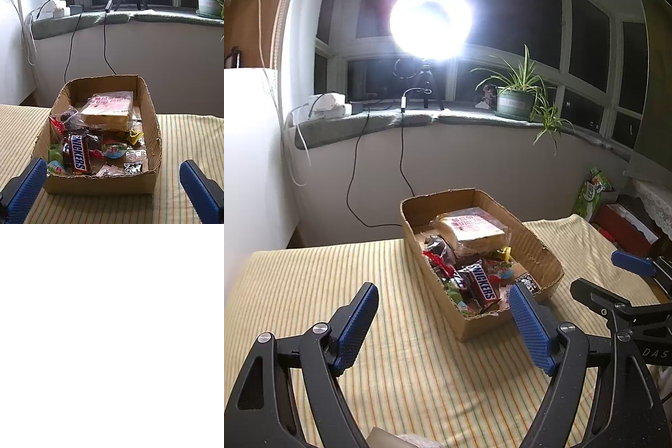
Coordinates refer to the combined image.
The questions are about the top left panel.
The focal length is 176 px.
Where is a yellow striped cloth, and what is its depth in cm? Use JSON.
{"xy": [210, 137], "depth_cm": 29.6}
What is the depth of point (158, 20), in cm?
51.6
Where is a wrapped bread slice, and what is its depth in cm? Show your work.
Position in the image: (107, 111)
Opposite edges: (80, 109), (132, 111)
Size in the image = √((132 − 80)² + (111 − 109)²) = 52 px
True size ≈ 8.8 cm
Depth = focal length × true size / size in the image = 176 × 8.8 / 52 = 29.8 cm
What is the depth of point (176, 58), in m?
0.574
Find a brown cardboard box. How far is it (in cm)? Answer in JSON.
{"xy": [102, 184], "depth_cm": 19.2}
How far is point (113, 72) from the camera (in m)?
0.658
